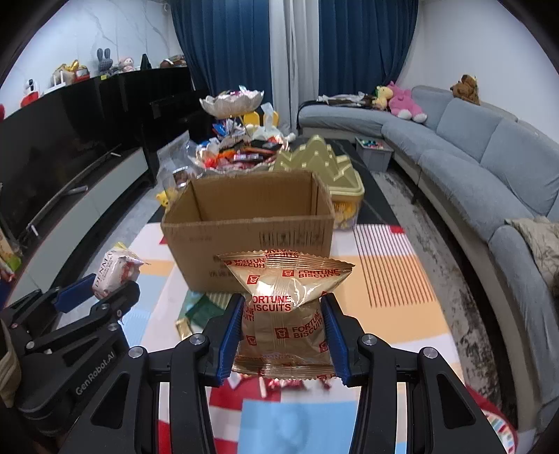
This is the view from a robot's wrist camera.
how much behind point column 382, row 162 is point column 315, row 82
In mm, please. Digits only.
=> 499
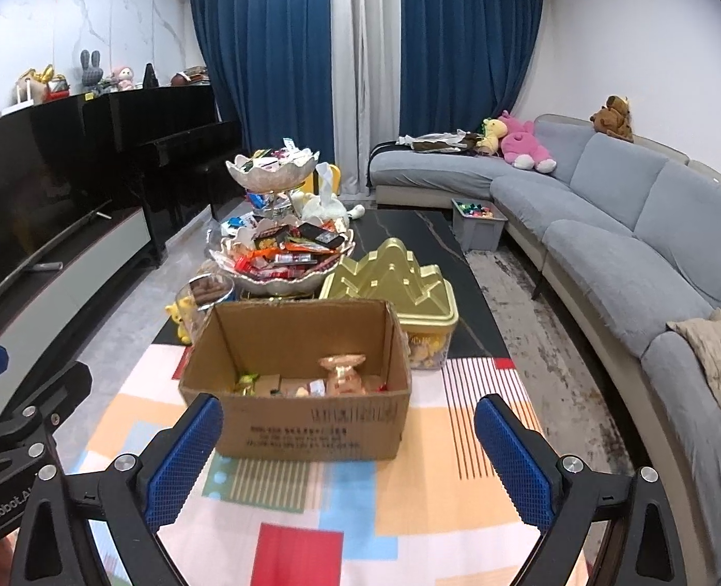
how much behind point column 511, row 387 is point column 123, row 185
In mm, please. Digits only.
=> 940
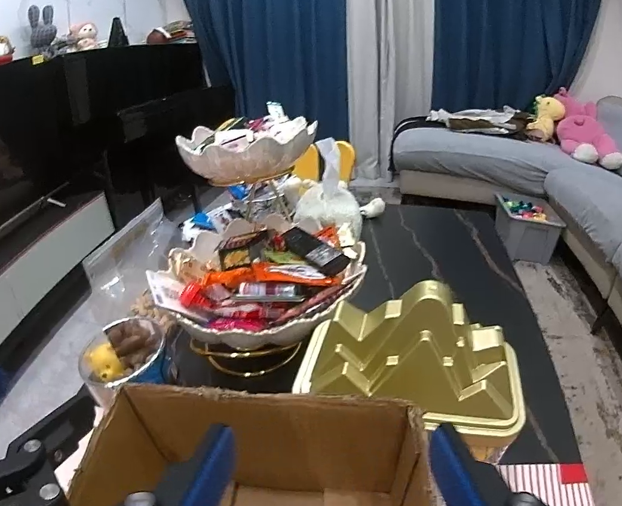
how much behind point column 350, row 419 is point column 579, row 232
In mm, please. Digits only.
=> 925
